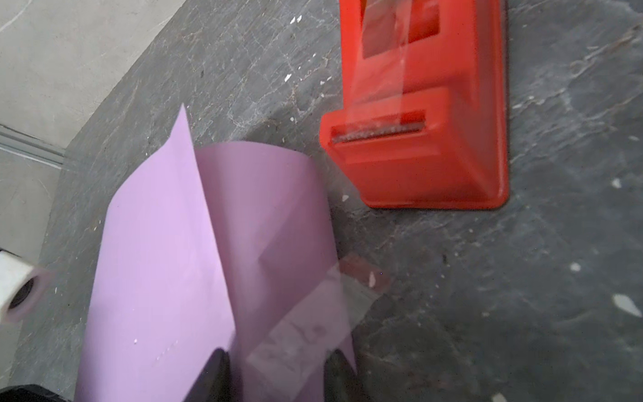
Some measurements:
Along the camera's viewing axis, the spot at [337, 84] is 21 centimeters out.
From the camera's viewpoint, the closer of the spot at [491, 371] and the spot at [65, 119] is the spot at [491, 371].
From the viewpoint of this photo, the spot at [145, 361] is 12 centimeters away.
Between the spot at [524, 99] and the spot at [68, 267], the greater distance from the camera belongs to the spot at [68, 267].
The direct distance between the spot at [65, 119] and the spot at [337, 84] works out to 69 centimeters.
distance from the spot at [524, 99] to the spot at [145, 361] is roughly 19 centimeters
